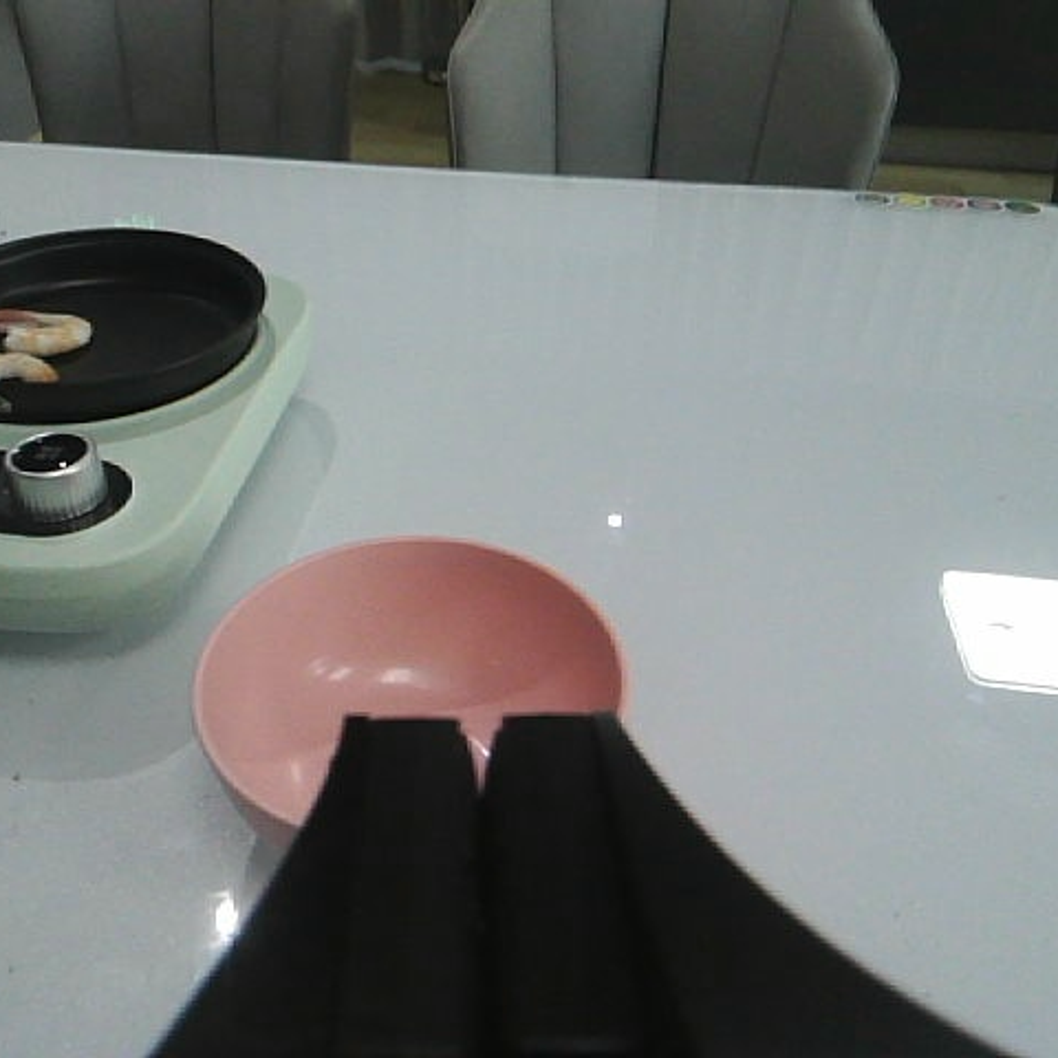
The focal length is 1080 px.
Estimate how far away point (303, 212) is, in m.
0.82
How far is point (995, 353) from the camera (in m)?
0.65
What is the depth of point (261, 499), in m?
0.52
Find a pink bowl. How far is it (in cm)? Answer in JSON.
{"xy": [415, 627], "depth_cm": 38.7}
